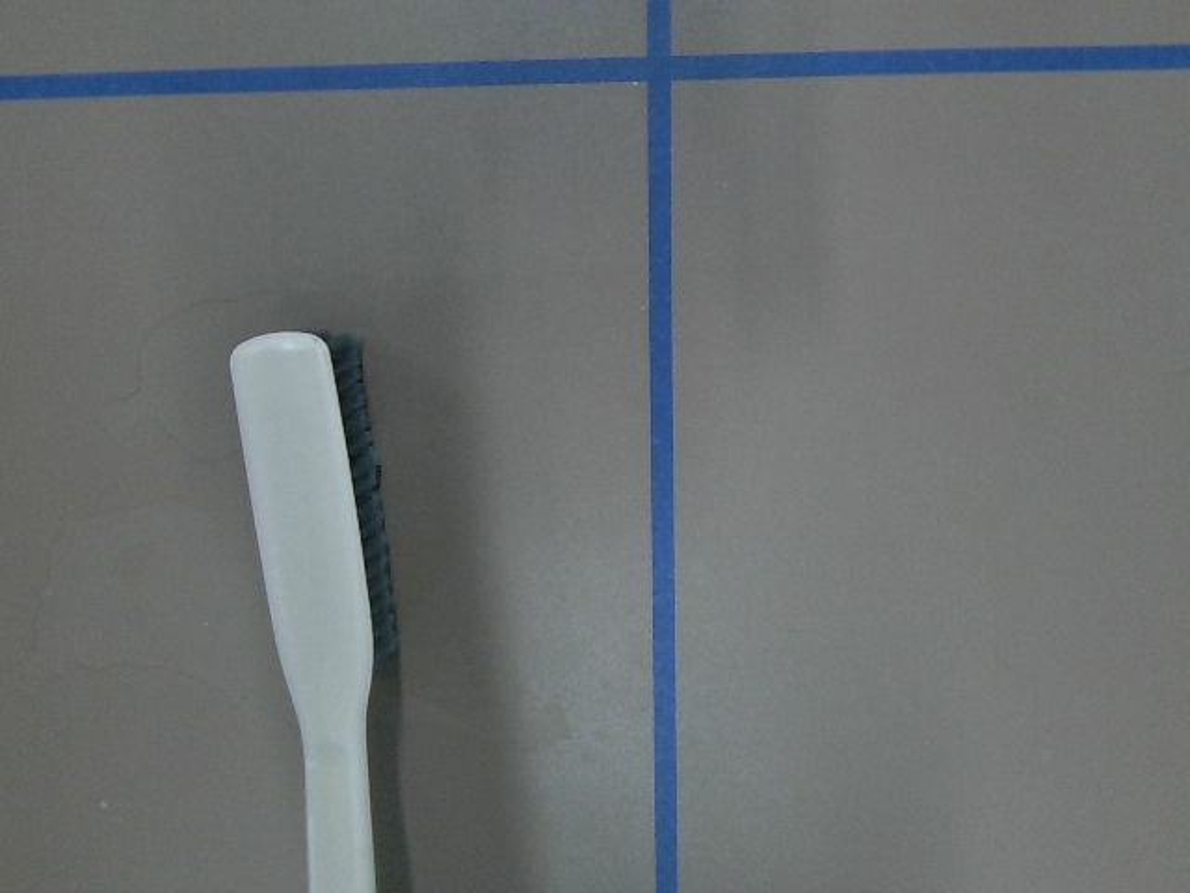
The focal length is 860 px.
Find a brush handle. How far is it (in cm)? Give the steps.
Position in the image: (341, 864)
Edges: (308, 810), (369, 807)
Size in pixels = √((369 - 308)² + (810 - 807)²) = 61 px
True size ≈ 2.3 cm
Depth = focal length × true size / size in pixels = 860 × 2.3 / 61 = 32.4 cm
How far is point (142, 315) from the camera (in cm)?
37.3
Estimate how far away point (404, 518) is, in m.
0.378
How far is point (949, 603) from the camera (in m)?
0.378
